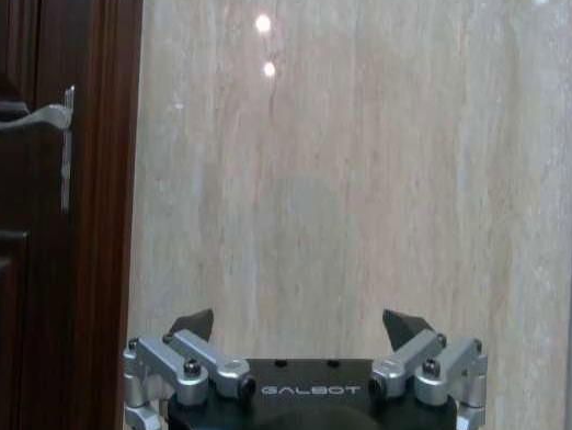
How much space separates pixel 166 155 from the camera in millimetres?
391

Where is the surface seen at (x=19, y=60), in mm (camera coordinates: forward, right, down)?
(479, -370, -160)

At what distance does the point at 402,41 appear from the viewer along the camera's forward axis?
393mm

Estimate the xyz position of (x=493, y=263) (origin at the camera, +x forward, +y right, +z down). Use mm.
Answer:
(398, 231, 40)

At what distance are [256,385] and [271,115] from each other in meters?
0.293

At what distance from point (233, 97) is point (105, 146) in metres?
0.140

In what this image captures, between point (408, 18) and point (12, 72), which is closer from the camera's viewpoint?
point (408, 18)

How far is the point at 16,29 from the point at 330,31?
1.421 feet

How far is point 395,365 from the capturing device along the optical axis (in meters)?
0.132

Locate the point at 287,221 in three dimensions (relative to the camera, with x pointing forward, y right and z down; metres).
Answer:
(0.393, 0.002, 0.005)

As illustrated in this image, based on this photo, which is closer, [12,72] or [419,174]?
[419,174]

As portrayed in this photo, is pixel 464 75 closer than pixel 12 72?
Yes

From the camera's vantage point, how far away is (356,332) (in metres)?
0.396

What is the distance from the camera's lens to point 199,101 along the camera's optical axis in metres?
0.390

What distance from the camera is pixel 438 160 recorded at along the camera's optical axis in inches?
15.56

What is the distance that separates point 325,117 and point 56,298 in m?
0.407

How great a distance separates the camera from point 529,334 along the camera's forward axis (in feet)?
1.311

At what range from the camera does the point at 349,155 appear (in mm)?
394

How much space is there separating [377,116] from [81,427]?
1.316 feet

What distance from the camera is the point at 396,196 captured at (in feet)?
1.296

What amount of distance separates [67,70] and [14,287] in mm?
236
